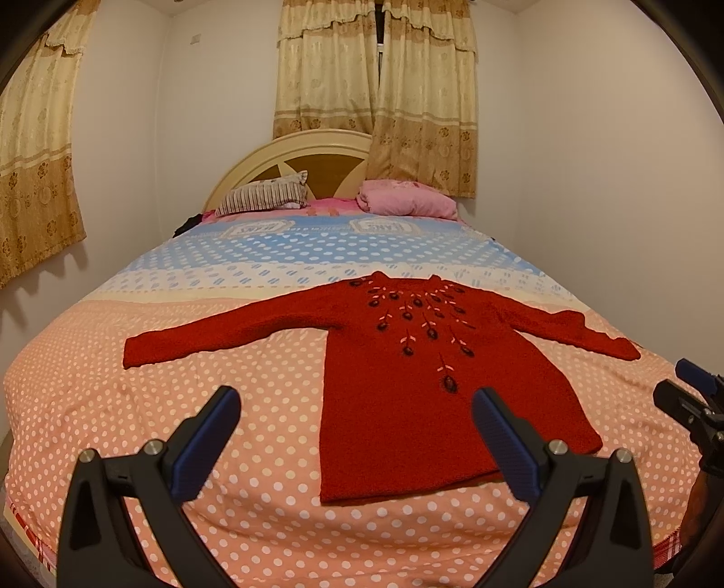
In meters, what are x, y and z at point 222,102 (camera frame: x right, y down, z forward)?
(-1.028, -1.609, 1.541)

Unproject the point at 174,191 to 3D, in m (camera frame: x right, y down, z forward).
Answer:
(-1.523, -0.992, 1.840)

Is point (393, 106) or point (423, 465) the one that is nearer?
point (423, 465)

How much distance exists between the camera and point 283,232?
3.574ft

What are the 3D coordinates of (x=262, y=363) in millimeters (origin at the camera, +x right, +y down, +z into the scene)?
(-137, 82, 393)

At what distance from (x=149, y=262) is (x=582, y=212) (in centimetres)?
222.4

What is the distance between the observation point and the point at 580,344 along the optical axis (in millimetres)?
417

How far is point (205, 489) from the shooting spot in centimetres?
21.5

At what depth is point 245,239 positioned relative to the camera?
101.2cm

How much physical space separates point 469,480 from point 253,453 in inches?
9.20

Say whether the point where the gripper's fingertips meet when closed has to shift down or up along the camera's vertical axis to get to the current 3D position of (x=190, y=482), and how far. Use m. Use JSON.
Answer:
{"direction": "down", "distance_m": 0.018}

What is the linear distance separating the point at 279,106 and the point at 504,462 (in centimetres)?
222.3

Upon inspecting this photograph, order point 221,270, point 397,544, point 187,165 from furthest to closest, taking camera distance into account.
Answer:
point 187,165
point 221,270
point 397,544

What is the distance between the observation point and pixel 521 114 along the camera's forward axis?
1.514m

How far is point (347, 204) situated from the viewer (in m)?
1.703

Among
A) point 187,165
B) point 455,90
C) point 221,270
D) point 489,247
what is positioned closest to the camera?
point 221,270

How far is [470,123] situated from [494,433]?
2245 millimetres

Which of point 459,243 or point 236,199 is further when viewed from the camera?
point 236,199

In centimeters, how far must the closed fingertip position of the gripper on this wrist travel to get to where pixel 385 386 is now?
23.0

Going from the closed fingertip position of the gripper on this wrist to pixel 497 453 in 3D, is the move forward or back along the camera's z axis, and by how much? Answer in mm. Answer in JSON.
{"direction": "back", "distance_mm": 50}

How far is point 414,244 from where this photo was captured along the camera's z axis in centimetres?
97.6

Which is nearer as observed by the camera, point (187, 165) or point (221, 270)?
point (221, 270)

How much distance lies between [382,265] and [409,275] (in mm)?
79

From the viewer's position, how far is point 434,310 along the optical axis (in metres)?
0.544

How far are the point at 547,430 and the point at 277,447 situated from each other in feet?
1.083

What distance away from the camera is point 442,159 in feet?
5.692

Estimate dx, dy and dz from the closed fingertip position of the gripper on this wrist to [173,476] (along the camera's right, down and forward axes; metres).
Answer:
(-0.052, 0.013, -0.075)
